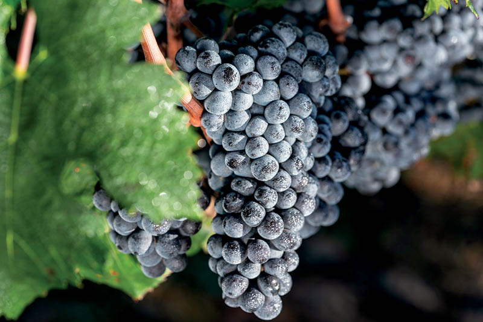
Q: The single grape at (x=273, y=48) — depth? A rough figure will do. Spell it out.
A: Thirty-two centimetres
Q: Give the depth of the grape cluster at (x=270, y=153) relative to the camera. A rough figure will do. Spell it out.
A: Thirty-two centimetres
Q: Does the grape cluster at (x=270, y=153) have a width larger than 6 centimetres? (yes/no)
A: Yes
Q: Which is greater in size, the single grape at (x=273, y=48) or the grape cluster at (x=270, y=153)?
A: The grape cluster
